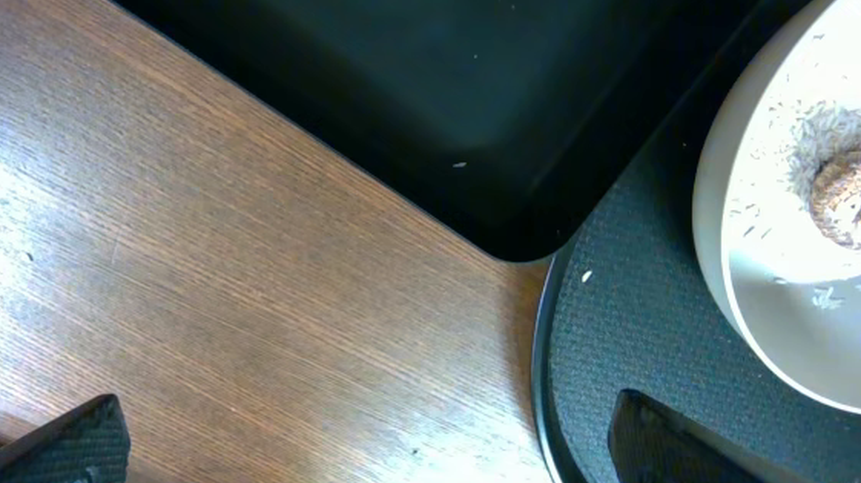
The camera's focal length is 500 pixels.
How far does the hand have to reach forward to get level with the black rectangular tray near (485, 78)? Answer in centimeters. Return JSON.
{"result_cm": 16.2}
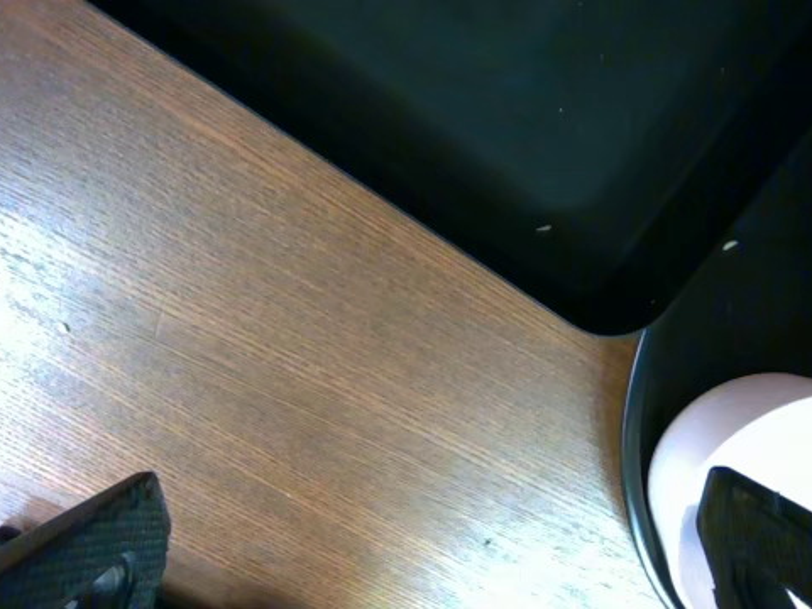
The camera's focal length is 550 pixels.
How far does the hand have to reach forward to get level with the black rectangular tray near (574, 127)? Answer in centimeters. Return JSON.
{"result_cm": 16.2}
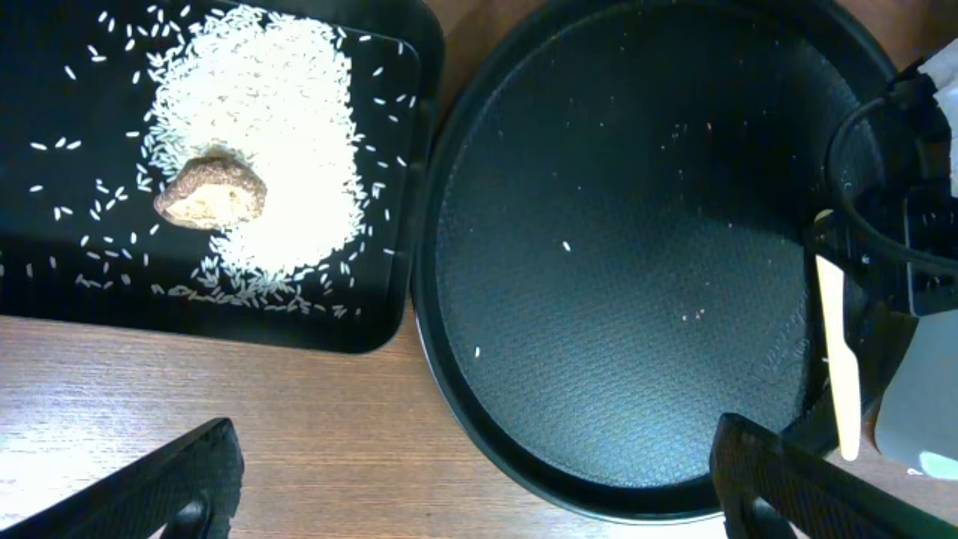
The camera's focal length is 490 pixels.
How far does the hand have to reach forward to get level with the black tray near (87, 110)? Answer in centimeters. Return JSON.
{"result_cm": 19.7}
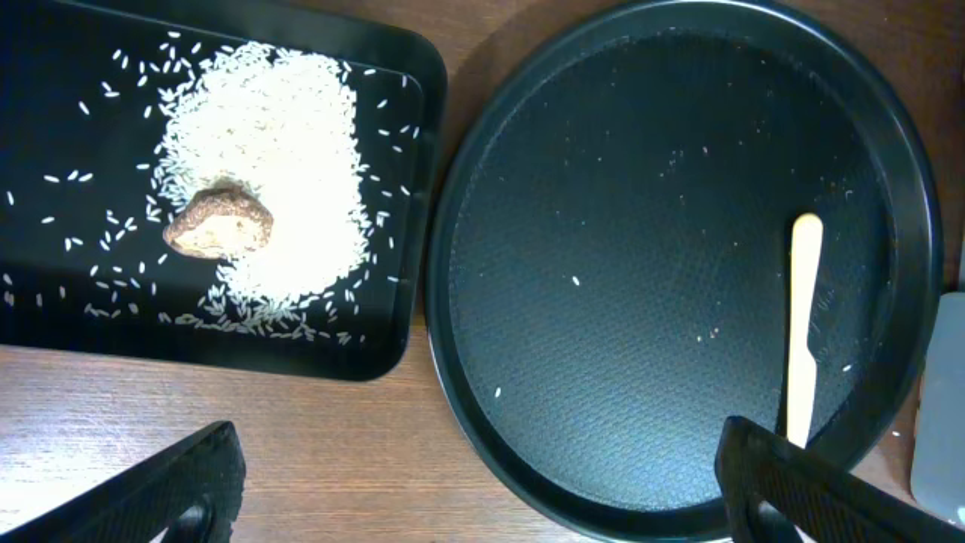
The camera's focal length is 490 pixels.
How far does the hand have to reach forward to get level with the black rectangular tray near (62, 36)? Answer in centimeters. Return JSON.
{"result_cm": 21.7}
